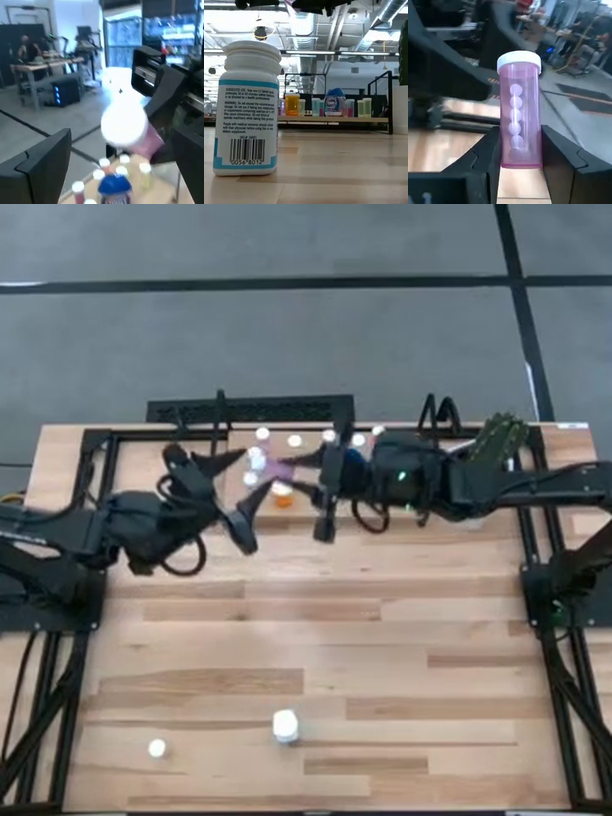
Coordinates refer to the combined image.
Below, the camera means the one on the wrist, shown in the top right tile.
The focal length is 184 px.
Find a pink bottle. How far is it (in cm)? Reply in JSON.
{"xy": [518, 113], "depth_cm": 9.9}
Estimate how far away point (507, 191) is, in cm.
45.5
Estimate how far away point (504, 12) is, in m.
0.165
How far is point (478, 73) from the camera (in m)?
0.100
